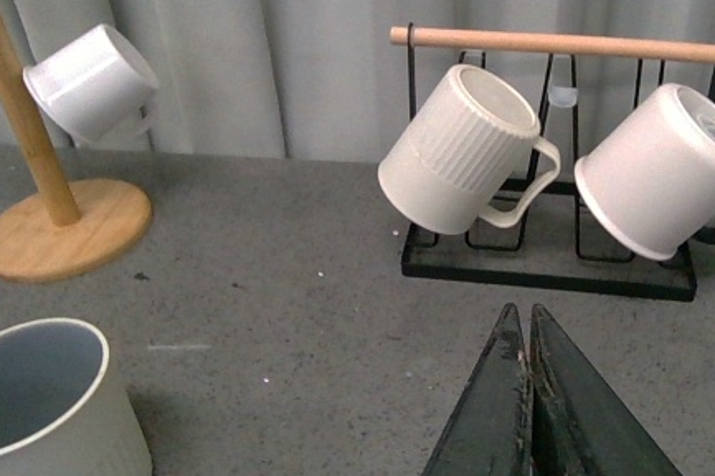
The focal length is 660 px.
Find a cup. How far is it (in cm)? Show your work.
Position in the image: (476, 128)
Edges: (426, 227), (521, 97)
Apparent span = √((521 - 426)² + (227 - 97)²) = 161 px
Physical span ≈ 11.2 cm
Distance from the camera = focal length × physical span / apparent span = 660 × 11.2 / 161 = 45.9 cm
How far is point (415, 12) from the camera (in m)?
0.576
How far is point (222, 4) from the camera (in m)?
0.569
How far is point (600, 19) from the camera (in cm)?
60.2
